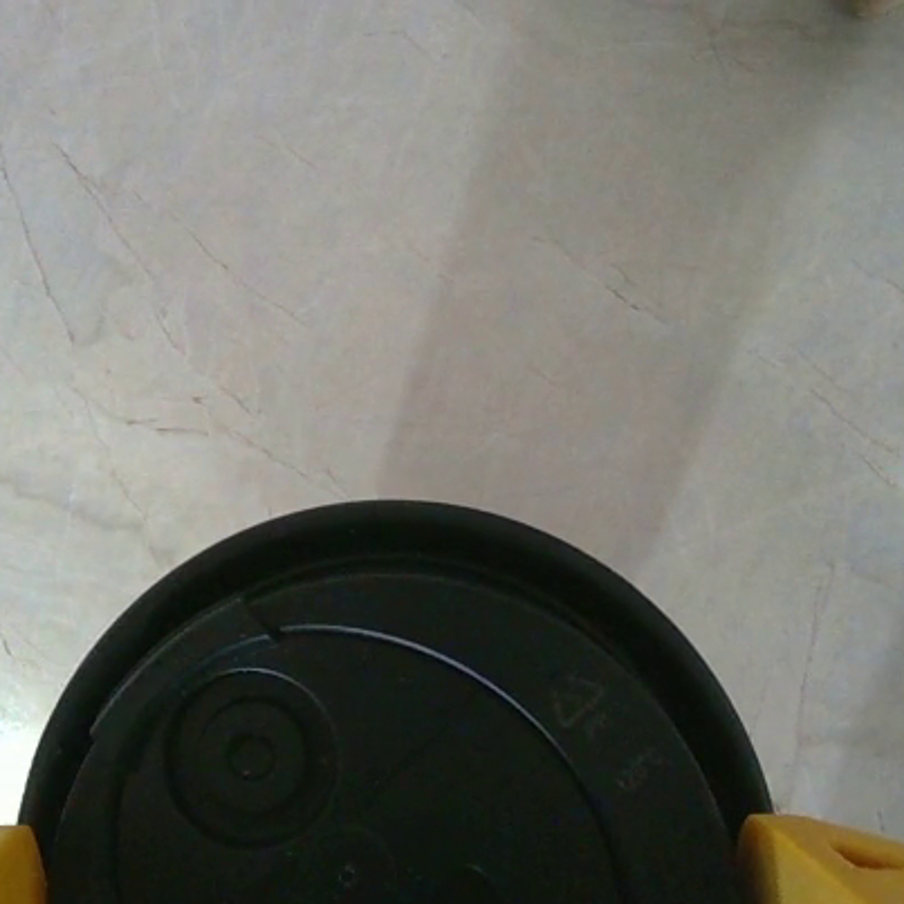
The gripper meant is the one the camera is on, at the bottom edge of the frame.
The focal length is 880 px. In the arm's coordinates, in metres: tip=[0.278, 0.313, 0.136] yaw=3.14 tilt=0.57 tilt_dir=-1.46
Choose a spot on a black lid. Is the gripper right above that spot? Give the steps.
Black lid: pixel (389, 797)
Spot straight below the gripper: (385, 873)
Gap right in the picture ≈ 0.001 m
Gap up in the picture ≈ 0.008 m
Picture right, in the arm's axes = (cos(yaw), sin(yaw)) = (cos(3.14), sin(3.14)) = (-1.000, 0.002)
Picture up, in the arm's axes = (-sin(yaw), cos(yaw)) = (-0.002, -1.000)
Move = gap right × picture right + gap up × picture up = 0.001 × (-1.000, 0.002) + 0.008 × (-0.002, -1.000) = (-0.001, -0.008) m
New position = tip + move = (0.278, 0.313) + (-0.001, -0.008) = (0.277, 0.305) m
Length of the move = √((-0.001)² + (-0.008)²) = 0.008 m
Lined up (within 0.02 m)? 0.008 < 0.02, so yes
